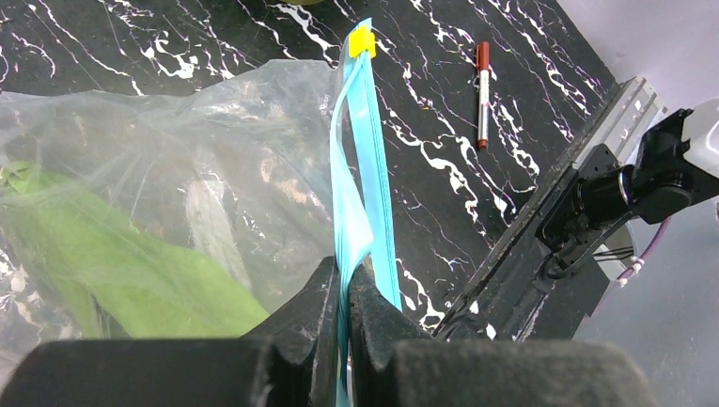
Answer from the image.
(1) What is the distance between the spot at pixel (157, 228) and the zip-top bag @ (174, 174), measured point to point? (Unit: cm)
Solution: 4.4 cm
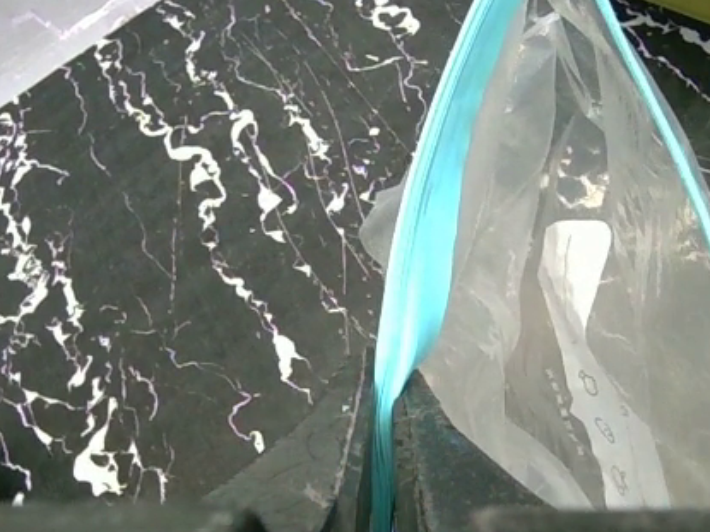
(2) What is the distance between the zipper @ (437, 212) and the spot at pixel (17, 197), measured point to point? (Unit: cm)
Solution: 52.9 cm
